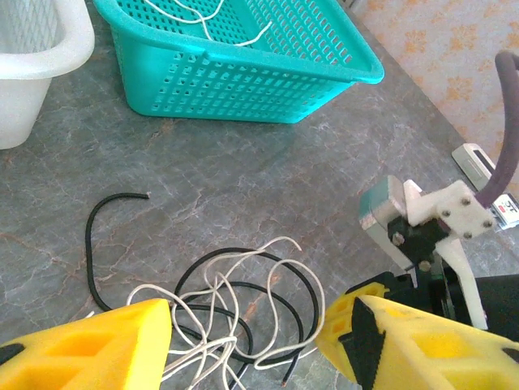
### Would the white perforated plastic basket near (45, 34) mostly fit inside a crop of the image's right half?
no

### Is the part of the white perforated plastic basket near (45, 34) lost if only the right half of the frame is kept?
yes

